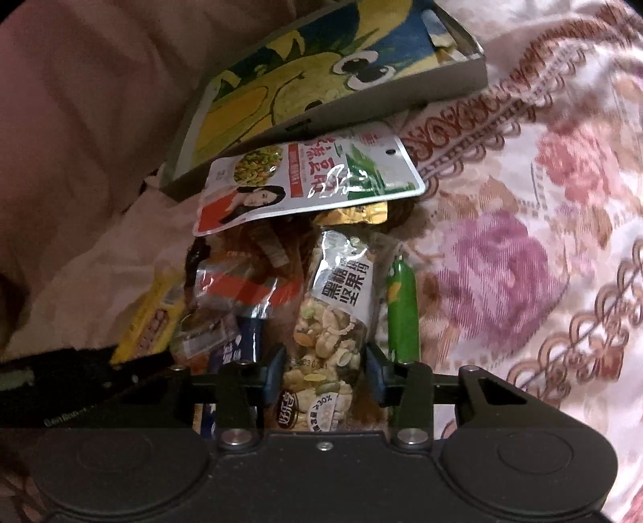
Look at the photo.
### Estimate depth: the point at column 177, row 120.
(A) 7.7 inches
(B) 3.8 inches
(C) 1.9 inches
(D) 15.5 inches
D

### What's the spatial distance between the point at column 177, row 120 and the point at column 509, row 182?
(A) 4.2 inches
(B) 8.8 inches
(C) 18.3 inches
C

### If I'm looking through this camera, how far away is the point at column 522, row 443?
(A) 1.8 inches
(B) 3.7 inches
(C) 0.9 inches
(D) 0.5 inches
A

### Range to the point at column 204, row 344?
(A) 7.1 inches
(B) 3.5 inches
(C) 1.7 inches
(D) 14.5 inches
A

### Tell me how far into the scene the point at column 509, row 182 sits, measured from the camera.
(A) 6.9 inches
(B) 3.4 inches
A

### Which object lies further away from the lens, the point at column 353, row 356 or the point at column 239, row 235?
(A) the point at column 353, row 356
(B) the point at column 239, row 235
B

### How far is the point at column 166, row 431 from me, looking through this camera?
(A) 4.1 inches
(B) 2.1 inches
B

